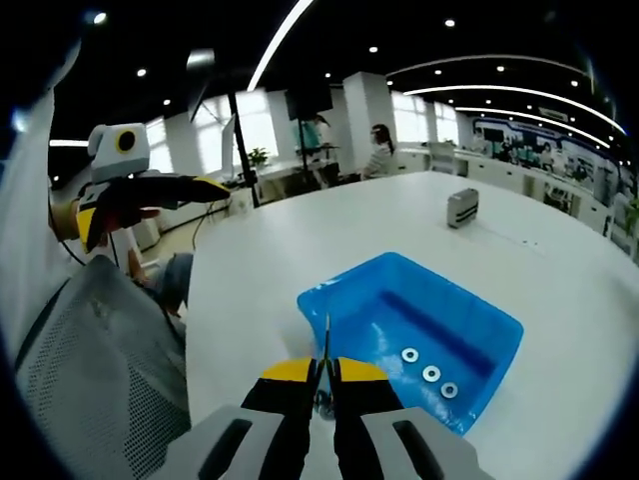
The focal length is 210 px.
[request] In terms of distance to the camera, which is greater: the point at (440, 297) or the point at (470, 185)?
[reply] point at (470, 185)
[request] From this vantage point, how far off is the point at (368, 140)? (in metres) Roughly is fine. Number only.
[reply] 3.54
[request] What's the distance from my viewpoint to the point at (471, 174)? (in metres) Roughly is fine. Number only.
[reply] 1.99
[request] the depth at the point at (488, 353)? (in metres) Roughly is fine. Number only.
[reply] 0.13
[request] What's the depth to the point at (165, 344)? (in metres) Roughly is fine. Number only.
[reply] 0.18
